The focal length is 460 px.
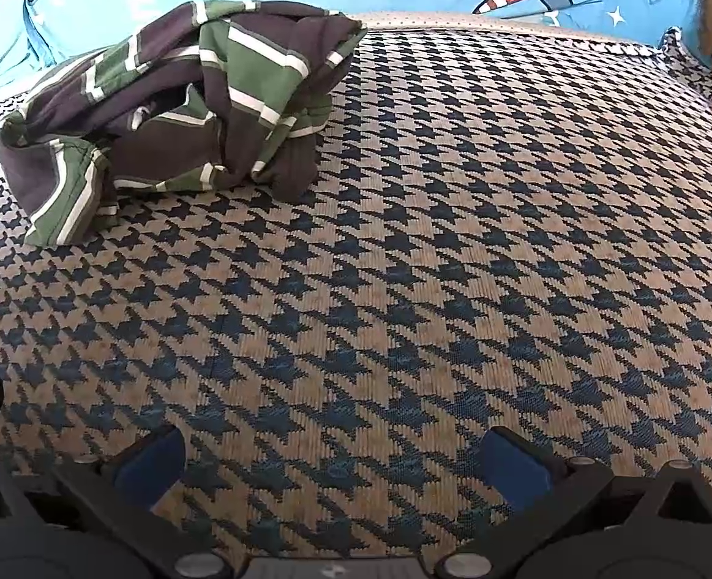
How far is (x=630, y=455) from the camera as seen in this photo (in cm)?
14.7

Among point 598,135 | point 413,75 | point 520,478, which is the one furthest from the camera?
point 413,75

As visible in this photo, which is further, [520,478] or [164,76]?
[164,76]

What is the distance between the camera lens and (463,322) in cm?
19.1

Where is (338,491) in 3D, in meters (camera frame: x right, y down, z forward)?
(-0.006, 0.069, 0.146)

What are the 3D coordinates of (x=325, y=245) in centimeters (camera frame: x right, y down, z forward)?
(-1.5, -2.2, 22.7)

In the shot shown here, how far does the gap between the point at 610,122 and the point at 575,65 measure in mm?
118

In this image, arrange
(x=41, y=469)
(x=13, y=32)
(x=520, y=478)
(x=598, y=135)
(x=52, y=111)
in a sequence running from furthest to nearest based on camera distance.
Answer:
1. (x=13, y=32)
2. (x=598, y=135)
3. (x=52, y=111)
4. (x=41, y=469)
5. (x=520, y=478)

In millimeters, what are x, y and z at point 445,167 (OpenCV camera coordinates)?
(55, -75, 269)

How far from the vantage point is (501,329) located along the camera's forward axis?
18.8cm

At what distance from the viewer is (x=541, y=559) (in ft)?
0.178

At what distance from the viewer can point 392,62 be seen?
37.9 centimetres

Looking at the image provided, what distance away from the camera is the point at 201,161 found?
0.242 metres

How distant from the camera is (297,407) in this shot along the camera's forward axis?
0.168 meters

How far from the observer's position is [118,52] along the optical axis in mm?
215

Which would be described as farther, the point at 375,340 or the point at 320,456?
the point at 375,340

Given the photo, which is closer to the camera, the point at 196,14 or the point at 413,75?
the point at 196,14

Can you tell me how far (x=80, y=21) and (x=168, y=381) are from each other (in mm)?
538

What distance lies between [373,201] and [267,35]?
0.357 feet

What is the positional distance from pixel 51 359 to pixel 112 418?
0.055 metres

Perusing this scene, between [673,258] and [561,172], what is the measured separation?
0.090 meters

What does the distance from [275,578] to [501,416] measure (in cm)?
12.7

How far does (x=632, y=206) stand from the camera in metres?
0.243
